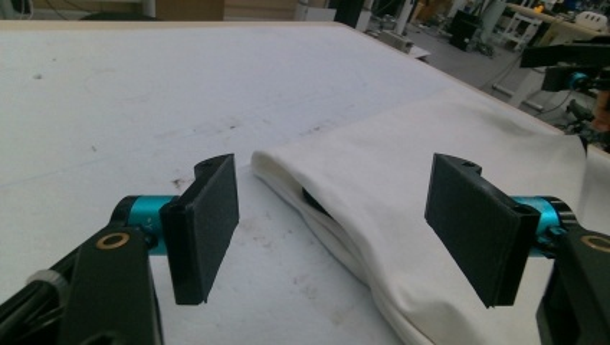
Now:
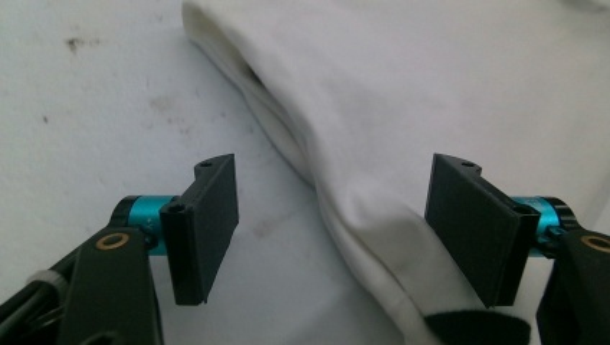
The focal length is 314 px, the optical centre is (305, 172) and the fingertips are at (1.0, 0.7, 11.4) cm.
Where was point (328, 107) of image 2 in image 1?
[371, 224]
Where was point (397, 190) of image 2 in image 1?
[426, 281]
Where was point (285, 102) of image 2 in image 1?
[344, 223]
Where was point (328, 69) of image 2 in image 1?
[365, 197]
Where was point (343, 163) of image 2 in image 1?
[388, 264]
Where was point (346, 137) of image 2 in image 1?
[385, 245]
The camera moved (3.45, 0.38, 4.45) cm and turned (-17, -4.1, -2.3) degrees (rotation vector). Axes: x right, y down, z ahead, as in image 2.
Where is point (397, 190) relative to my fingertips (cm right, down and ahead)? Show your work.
In image 1: (426, 281)
Lens distortion: small
Corrected for the turn = (426, 281) rotated by (17, 4.1, 2.3) degrees = (442, 190)
Disparity in x = 442 - 397 = 45 px
Pixels from centre = 442 - 305 = 137 px
Depth = (focal length · move right - pixels from centre · move ahead) / disparity = (314 · 3.45 - 137 · 4.45) / 45 = (1083.3 - 609.65) / 45 = 473.65 / 45 = 10.5 cm
Right of the camera = (x - centre x) · depth / focal length = (397 - 305) · 10.5 / 314 = 3.1 cm
Down from the camera = (y - centre y) · depth / focal length = (190 - 172) · 10.5 / 314 = 0.6 cm
From the fingertips = (right, down, depth) - fingertips = (3.1, 0.6, 10.5) - (1.0, 0.7, 11.4) = (2.1, -0.1, -0.9) cm
Would the fingertips close on that exact spot? maybe
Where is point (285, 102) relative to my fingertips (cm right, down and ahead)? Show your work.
In image 1: (344, 223)
Lens distortion: small
Corrected for the turn = (344, 223) rotated by (17, 4.1, 2.3) degrees = (367, 131)
Disparity in x = 367 - 285 = 82 px
Pixels from centre = 367 - 305 = 62 px
Depth = (focal length · move right - pixels from centre · move ahead) / disparity = (314 · 3.45 - 62 · 4.45) / 82 = (1083.3 - 275.9) / 82 = 807.4 / 82 = 9.8 cm
Right of the camera = (x - centre x) · depth / focal length = (285 - 305) · 9.8 / 314 = -0.6 cm
Down from the camera = (y - centre y) · depth / focal length = (102 - 172) · 9.8 / 314 = -2.2 cm
From the fingertips = (right, down, depth) - fingertips = (-0.6, -2.2, 9.8) - (1.0, 0.7, 11.4) = (-1.6, -2.9, -1.6) cm
Would the fingertips close on that exact spot? no
